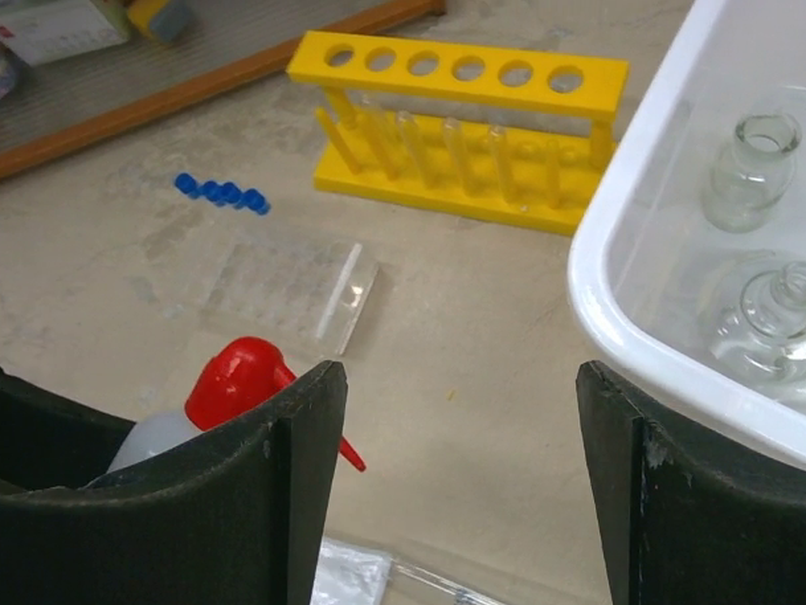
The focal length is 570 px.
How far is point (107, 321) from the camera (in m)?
0.457
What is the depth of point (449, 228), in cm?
42.9
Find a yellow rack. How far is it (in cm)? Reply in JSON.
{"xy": [492, 172], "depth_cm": 40.8}
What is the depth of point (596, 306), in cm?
19.7
